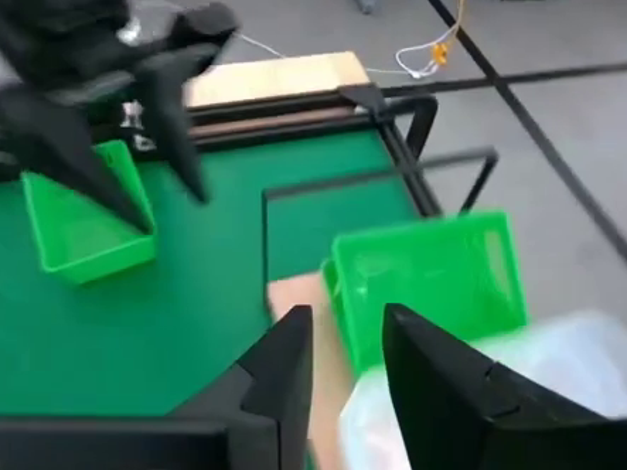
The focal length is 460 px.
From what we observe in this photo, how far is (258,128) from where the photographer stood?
2.019 ft

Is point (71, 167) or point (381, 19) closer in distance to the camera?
point (71, 167)

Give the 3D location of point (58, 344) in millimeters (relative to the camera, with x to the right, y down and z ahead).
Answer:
(-250, 108, 439)

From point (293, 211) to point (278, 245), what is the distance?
0.176 ft

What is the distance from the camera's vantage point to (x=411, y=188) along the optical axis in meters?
0.59

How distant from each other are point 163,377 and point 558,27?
9.157 feet

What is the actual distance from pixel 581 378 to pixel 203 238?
1.276 ft

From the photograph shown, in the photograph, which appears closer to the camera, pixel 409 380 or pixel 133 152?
pixel 409 380

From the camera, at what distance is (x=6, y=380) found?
1.361 ft

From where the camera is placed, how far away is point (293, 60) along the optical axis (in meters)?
0.73

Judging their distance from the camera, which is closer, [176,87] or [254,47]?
[176,87]

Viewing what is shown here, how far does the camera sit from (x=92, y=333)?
1.473 feet

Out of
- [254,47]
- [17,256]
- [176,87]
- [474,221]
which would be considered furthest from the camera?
[254,47]

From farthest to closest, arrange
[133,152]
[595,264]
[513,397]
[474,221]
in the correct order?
[595,264]
[133,152]
[474,221]
[513,397]

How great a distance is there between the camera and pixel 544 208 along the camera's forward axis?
1713mm

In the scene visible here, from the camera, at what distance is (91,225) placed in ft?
1.70

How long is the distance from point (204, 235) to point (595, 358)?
1.292 ft

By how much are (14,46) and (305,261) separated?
359 mm

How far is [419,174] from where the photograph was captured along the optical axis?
0.60m

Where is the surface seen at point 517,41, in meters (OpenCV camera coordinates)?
(1.032, -0.980, 2.356)

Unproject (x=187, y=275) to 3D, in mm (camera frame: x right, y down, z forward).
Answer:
(-138, 44, 497)

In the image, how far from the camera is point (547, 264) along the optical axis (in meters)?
1.57

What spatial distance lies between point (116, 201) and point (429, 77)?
6.786ft
